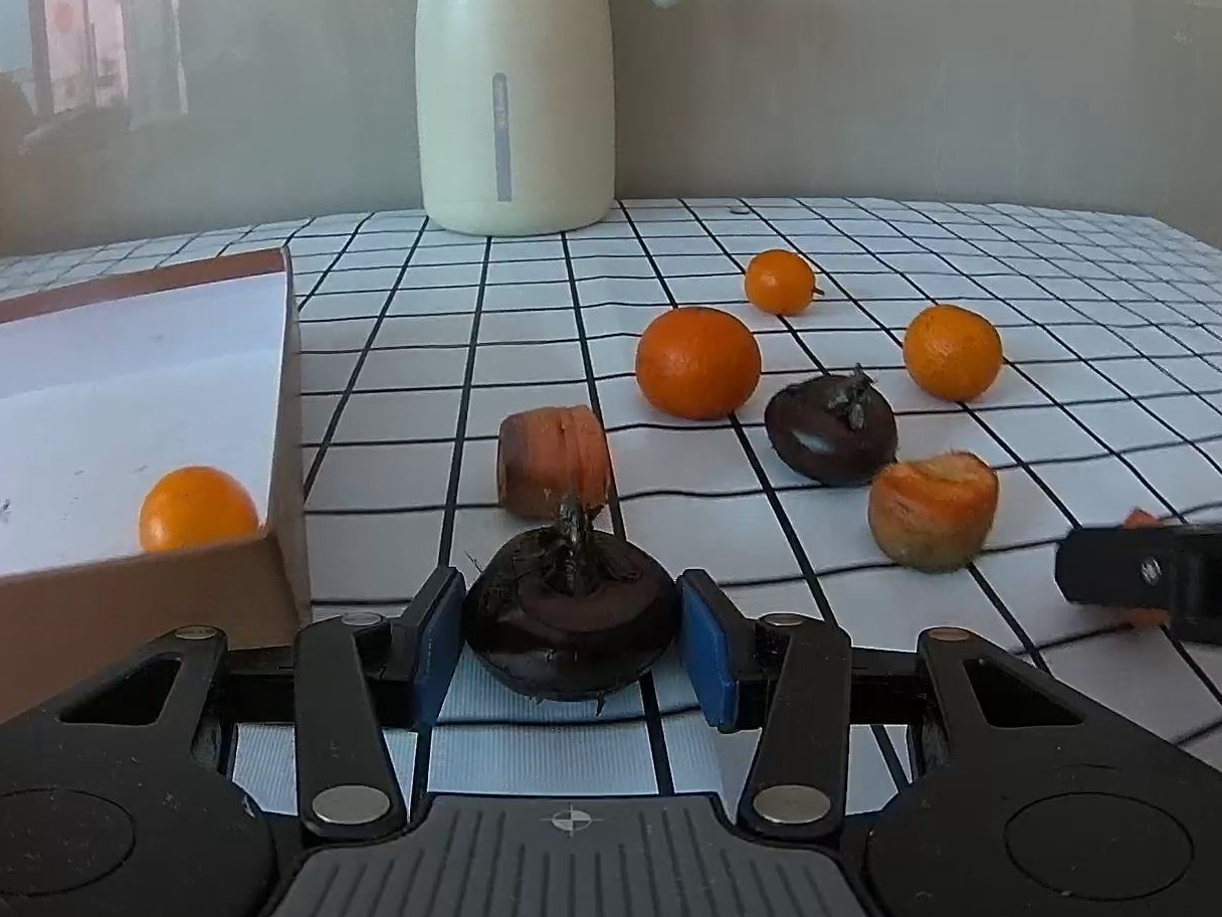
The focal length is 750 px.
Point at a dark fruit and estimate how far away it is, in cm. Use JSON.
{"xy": [570, 613], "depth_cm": 13.4}
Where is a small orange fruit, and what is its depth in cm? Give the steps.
Position in the image: (698, 363)
Edges: (635, 363), (761, 363)
Size in pixels = 761 - 635 = 126 px
True size ≈ 4.3 cm
Distance from the camera = focal length * true size / size in pixels = 750 * 4.3 / 126 = 25.6 cm
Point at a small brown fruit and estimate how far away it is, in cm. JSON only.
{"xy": [933, 509], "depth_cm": 17.3}
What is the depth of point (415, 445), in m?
0.246
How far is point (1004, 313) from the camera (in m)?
0.349
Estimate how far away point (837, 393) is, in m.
0.218
